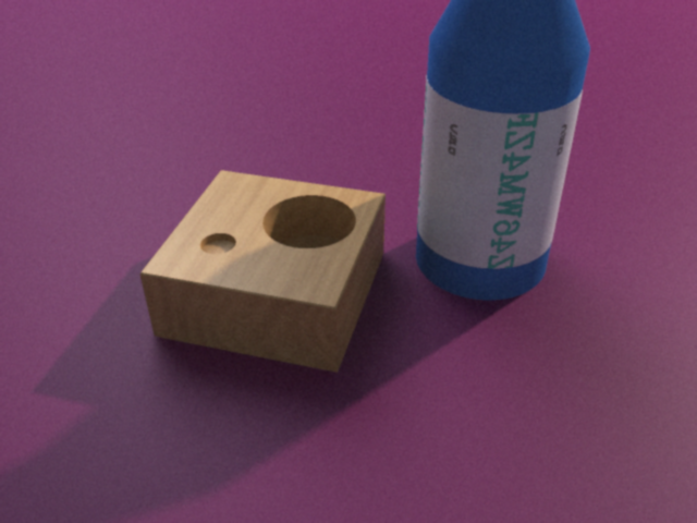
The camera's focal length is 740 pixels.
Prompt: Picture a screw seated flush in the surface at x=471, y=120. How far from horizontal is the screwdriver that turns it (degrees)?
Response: 0°.

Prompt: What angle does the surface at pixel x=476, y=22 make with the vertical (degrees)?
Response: 26°.

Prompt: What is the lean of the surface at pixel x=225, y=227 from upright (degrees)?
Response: 89°.

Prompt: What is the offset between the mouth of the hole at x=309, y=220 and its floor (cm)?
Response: 2 cm.

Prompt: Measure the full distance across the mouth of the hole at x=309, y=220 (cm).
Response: 3 cm.

